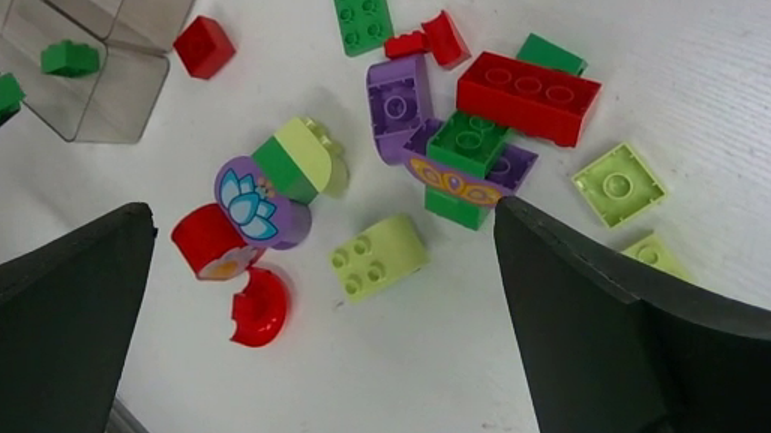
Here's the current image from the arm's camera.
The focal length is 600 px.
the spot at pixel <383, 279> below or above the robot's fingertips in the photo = Below
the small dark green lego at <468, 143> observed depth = 29.6 cm
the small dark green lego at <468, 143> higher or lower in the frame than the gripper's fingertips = Higher
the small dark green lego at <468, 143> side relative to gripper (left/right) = Right
